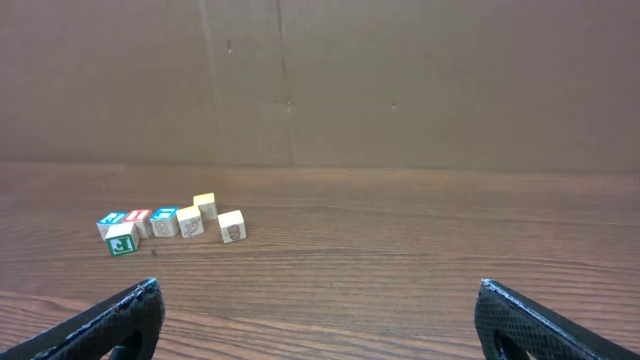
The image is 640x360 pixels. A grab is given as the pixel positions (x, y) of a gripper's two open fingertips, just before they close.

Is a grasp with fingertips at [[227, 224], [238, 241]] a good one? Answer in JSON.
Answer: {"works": true}

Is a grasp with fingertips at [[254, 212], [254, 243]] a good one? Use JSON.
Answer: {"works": false, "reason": "slips"}

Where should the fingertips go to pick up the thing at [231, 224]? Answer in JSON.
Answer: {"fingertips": [[214, 237], [251, 227]]}

